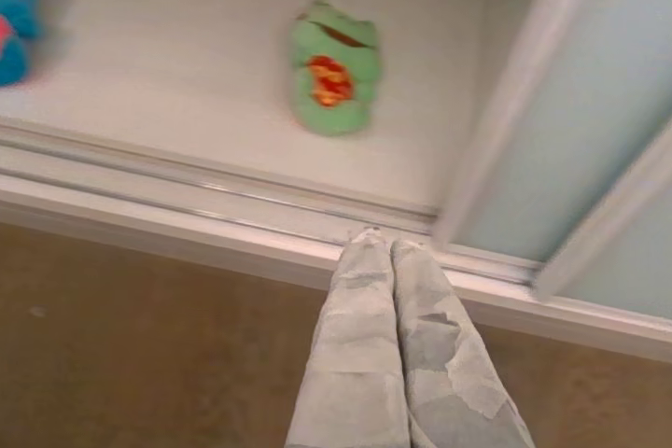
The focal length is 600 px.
To grasp the green frog plush located at [334, 39], the gripper must open about 11.6 centimetres.
At full length, the green frog plush located at [334, 39] measures close to 16.5 centimetres.
The distance from the camera to the green frog plush located at [334, 39] is 76.3 centimetres.
